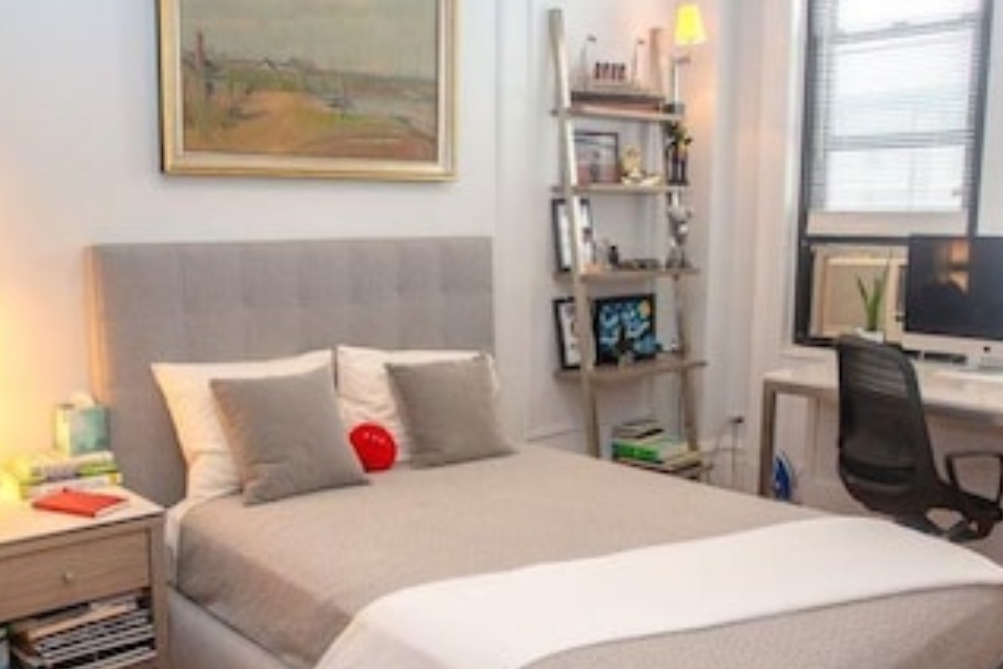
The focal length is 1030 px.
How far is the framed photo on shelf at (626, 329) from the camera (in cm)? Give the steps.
Edge pixels: (626, 294), (626, 363)
Physical size: about 29.9 cm
Size in pixels = 363 - 294 = 69 px
Depth = focal length * physical size / size in pixels = 1030 * 29.9 / 69 = 446.3 cm
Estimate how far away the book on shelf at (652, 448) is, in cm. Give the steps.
Edge pixels: (610, 452), (690, 447)
Physical size: about 34.3 cm
Size in pixels = sqrt((690 - 610)^2 + (452 - 447)^2) = 80 px
Depth = focal length * physical size / size in pixels = 1030 * 34.3 / 80 = 441.6 cm
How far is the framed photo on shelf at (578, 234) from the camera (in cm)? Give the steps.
Edge pixels: (566, 197), (572, 271)
Physical size: about 30.6 cm
Size in pixels = sqrt((572 - 566)^2 + (271 - 197)^2) = 74 px
Depth = focal length * physical size / size in pixels = 1030 * 30.6 / 74 = 425.9 cm
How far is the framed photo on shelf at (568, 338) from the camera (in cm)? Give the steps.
Edge pixels: (564, 296), (570, 371)
Physical size: about 31.4 cm
Size in pixels = sqrt((570 - 564)^2 + (371 - 296)^2) = 75 px
Depth = focal length * physical size / size in pixels = 1030 * 31.4 / 75 = 431.2 cm
